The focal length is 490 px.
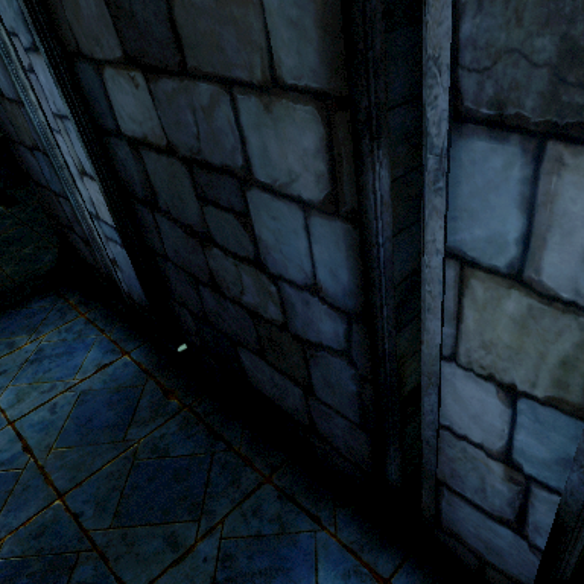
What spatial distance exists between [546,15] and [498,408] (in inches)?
52.9

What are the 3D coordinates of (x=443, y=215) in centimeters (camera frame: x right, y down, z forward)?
(50, -25, 154)

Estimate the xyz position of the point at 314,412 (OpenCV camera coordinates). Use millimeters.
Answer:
(158, 791, 3161)

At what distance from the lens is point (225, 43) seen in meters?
1.99

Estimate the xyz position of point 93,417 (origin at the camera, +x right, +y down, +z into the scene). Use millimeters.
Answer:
(-1642, 1065, 4317)

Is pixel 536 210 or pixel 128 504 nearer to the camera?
pixel 536 210

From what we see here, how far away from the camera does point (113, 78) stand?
2.90 metres

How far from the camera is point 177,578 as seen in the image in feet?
10.1

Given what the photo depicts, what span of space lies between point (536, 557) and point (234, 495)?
80.4 inches

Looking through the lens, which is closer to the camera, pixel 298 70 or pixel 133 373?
pixel 298 70

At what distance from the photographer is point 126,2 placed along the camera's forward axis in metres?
2.39

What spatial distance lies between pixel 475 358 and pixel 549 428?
0.36 m

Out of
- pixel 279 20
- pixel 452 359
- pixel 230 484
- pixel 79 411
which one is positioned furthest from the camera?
pixel 79 411

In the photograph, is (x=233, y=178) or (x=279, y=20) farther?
(x=233, y=178)

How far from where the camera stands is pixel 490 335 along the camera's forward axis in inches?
65.5

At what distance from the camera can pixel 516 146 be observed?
1.26 metres

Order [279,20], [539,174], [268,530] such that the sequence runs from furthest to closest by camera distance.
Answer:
1. [268,530]
2. [279,20]
3. [539,174]

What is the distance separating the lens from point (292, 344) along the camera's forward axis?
115 inches

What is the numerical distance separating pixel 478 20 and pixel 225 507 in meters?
3.23

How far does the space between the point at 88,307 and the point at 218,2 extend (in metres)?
4.44

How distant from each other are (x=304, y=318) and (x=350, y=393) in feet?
1.60

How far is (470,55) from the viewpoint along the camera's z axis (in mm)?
1236

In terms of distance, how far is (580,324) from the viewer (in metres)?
1.36
